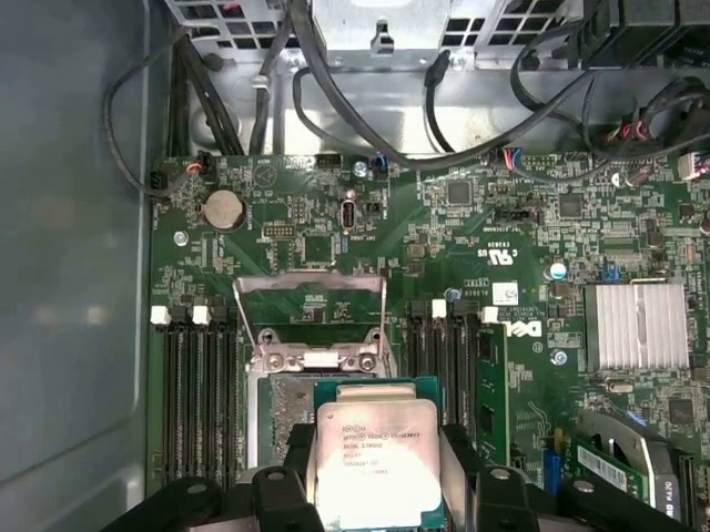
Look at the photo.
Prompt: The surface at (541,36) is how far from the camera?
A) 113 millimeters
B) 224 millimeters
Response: B

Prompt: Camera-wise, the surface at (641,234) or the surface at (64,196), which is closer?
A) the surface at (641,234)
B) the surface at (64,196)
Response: B

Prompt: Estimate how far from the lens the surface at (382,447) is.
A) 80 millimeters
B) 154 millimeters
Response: B

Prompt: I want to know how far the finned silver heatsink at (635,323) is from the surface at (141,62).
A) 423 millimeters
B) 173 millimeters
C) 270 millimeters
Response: C

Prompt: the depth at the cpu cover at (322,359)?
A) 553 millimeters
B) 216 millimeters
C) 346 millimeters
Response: B

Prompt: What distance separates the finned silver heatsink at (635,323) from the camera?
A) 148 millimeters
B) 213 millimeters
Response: B

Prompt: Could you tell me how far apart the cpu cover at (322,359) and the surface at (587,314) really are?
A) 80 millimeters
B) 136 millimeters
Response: B

